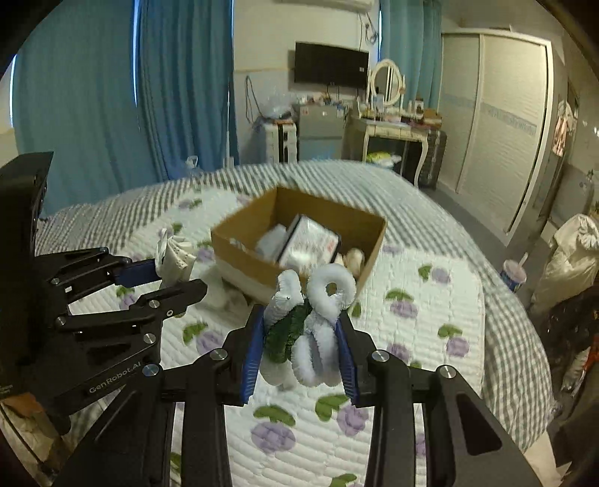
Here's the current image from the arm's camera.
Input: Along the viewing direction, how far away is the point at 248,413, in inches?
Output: 8.7 inches.
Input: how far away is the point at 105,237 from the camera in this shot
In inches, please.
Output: 17.5 inches.
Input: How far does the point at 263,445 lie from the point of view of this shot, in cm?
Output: 18.4 centimeters.
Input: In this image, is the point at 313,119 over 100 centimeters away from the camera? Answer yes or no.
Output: Yes.
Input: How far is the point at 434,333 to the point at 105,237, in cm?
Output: 75.1 centimeters.
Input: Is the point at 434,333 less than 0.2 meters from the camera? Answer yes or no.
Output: No.
